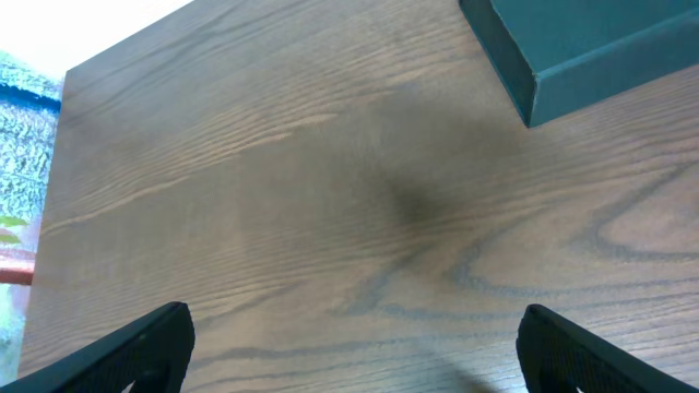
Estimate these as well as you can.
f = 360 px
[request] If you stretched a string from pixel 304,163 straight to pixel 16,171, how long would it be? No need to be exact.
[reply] 49 cm
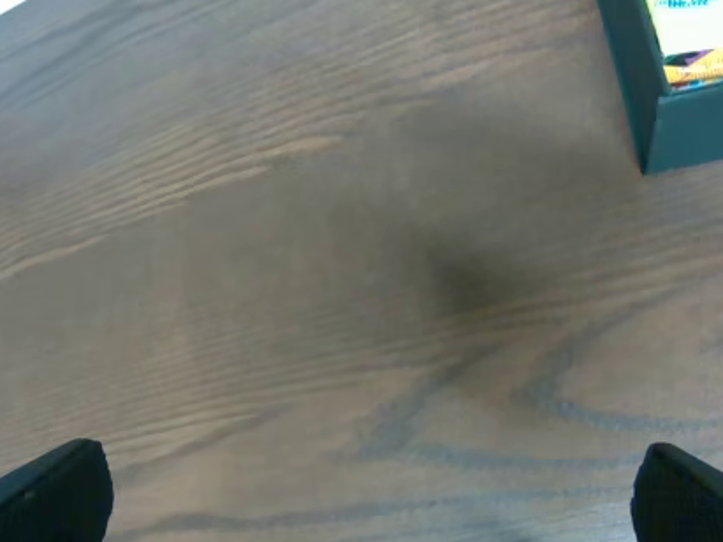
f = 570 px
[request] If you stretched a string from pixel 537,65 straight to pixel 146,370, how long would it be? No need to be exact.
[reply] 35 cm
